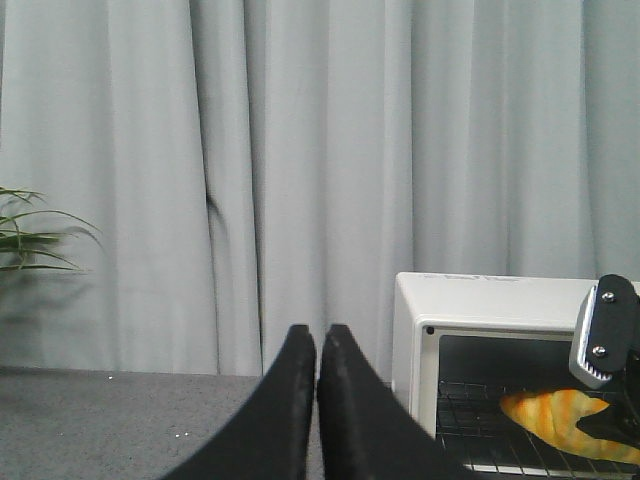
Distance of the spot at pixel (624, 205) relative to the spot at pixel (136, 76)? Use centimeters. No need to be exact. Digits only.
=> 78
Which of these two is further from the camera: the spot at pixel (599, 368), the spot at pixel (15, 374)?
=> spot at pixel (15, 374)
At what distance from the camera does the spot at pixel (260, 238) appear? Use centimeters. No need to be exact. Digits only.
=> 80
